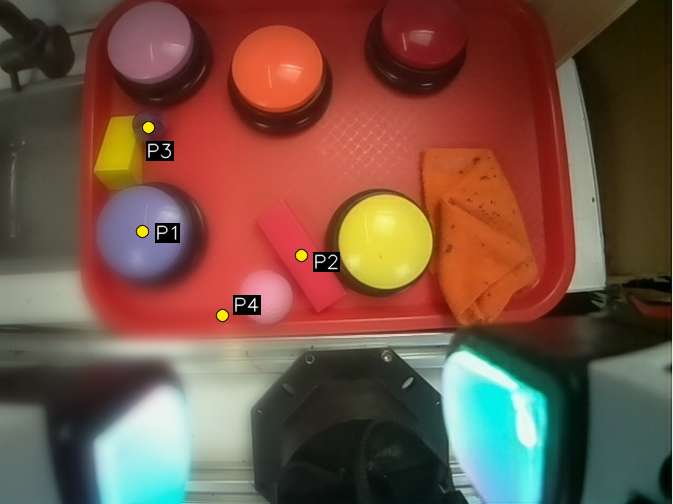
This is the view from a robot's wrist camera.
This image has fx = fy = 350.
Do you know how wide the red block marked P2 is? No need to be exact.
around 3 cm
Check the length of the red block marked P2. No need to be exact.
around 9 cm
